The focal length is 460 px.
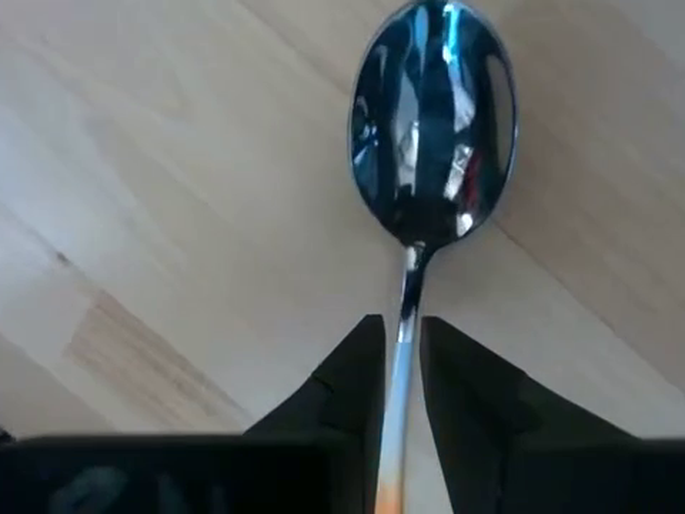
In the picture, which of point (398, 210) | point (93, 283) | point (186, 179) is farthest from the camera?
point (93, 283)

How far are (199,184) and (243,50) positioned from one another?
36 millimetres

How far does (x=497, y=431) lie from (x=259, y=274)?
80mm

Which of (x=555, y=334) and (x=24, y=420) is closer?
(x=555, y=334)

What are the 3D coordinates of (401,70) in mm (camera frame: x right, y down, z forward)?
(12, -37, 90)

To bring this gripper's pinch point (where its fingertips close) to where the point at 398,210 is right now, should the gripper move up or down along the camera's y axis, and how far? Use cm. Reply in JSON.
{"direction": "up", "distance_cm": 2.9}

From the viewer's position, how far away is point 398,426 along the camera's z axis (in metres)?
0.126

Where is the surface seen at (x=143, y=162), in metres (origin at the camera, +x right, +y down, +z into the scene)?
(-0.054, -0.026, 0.127)

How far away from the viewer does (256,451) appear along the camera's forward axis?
3.3 cm

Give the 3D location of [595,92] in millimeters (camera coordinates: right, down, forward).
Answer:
(50, -32, 87)

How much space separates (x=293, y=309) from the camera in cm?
12.7

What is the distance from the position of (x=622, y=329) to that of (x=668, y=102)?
49 millimetres

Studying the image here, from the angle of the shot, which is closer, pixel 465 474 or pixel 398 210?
pixel 465 474

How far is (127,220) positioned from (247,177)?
0.043 metres

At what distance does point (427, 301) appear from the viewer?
0.114 metres

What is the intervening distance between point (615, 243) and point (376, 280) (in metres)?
0.055

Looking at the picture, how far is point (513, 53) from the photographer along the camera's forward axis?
0.295 feet

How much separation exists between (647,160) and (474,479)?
0.229 ft

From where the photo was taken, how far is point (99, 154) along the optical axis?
0.131 metres

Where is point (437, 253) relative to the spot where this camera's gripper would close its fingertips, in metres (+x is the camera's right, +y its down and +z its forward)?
(0.006, -0.020, 0.001)

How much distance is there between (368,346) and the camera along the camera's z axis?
0.083 metres

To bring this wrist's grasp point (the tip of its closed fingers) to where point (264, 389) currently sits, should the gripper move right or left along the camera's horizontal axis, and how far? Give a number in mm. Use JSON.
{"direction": "left", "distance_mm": 40}

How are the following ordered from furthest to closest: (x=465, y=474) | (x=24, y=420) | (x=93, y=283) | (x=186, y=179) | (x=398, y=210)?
(x=24, y=420), (x=93, y=283), (x=186, y=179), (x=398, y=210), (x=465, y=474)

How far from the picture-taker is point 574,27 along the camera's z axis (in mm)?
85

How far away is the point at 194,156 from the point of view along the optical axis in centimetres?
12.1

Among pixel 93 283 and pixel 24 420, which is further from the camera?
pixel 24 420

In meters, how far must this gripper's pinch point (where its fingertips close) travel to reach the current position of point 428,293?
0.012
